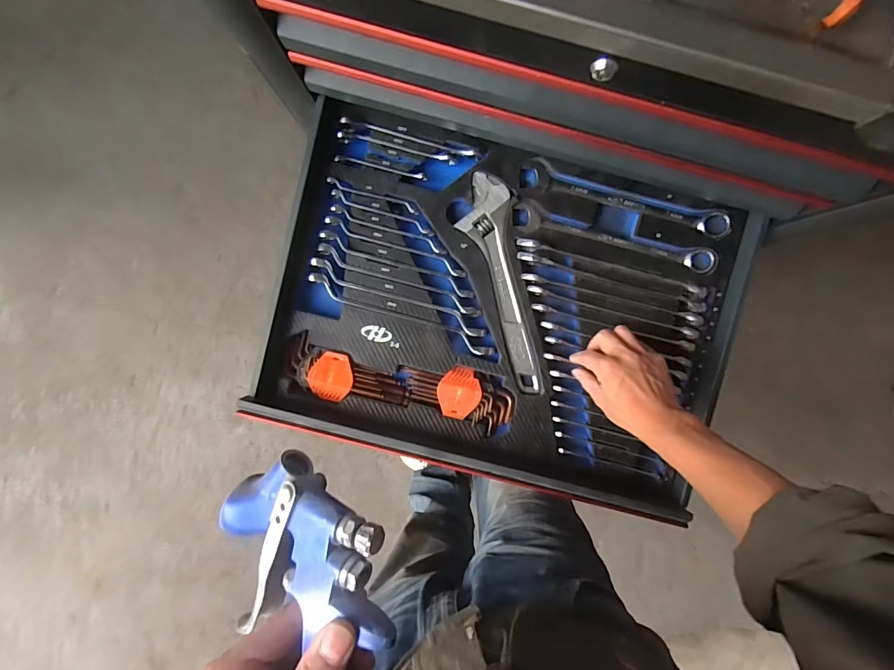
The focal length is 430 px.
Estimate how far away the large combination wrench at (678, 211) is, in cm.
56.3
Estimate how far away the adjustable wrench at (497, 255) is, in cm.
56.1
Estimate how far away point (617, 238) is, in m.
0.554
